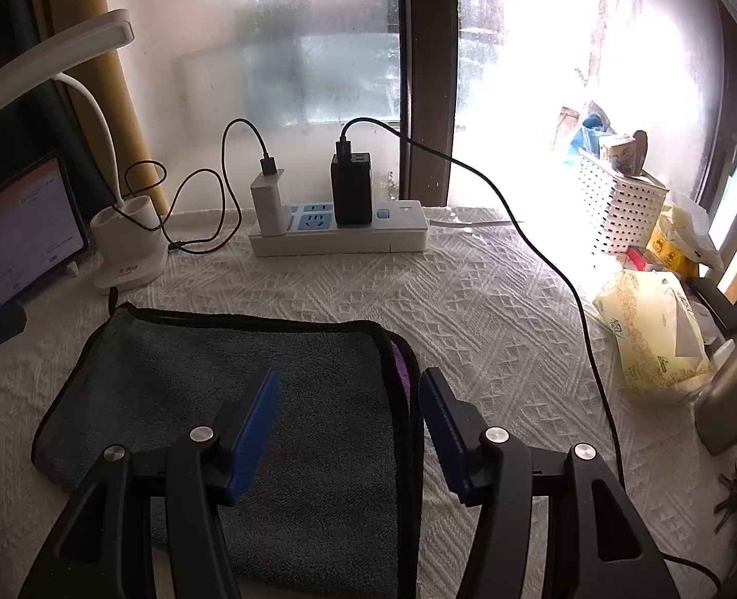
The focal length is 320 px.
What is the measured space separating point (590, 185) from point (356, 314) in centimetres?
30.2

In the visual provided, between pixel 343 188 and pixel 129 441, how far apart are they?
0.28 metres

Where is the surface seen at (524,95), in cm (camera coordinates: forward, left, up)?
(36.6, -24.6, 30.9)

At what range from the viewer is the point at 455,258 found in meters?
0.31

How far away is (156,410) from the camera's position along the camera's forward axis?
0.575 feet

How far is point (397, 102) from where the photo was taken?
0.42 m

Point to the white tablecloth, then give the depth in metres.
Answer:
(481, 314), 0.256 metres

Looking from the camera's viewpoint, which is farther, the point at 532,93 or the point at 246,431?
the point at 532,93

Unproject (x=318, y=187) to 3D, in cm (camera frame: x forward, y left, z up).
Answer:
(51.1, 8.4, 19.2)

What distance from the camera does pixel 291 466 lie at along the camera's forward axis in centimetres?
15.8

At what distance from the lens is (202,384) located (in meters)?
0.20

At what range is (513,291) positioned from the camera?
27.5 cm

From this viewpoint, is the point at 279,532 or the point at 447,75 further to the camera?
the point at 447,75

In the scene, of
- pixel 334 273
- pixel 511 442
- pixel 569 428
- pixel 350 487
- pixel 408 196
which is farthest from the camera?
pixel 408 196

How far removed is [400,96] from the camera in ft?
1.34

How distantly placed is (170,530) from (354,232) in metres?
0.29

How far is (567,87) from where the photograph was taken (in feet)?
1.13

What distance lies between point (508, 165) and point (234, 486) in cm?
54.3
